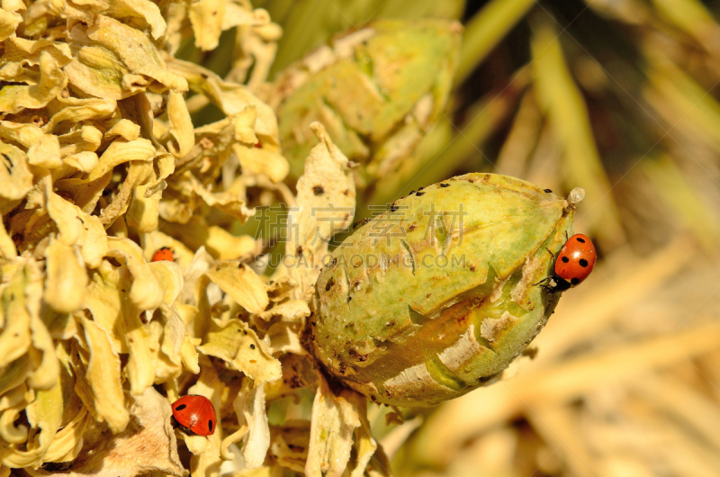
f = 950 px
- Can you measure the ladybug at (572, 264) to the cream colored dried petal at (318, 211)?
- about 3.5 cm
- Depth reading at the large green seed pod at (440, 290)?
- about 10.3 cm
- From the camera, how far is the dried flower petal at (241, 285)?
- about 11.5 cm
